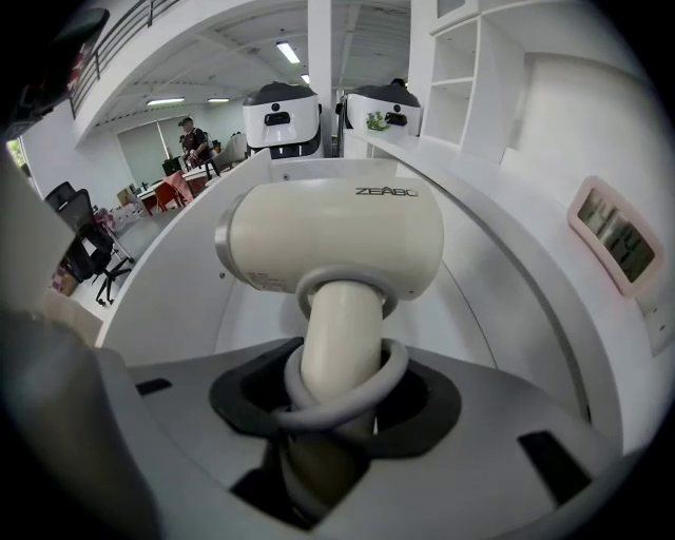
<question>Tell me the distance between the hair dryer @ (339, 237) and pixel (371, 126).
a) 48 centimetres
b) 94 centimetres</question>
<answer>b</answer>
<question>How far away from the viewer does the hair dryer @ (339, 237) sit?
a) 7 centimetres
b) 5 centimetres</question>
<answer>a</answer>
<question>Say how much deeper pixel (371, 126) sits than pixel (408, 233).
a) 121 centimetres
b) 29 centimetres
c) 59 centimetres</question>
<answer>c</answer>
